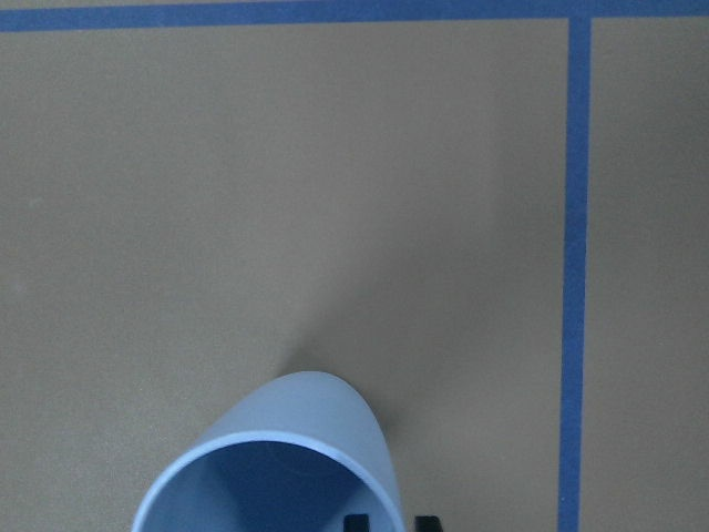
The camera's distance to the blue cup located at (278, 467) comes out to 23.7 cm.
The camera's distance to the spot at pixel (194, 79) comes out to 23.5 cm.
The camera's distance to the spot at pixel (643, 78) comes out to 22.8 cm.
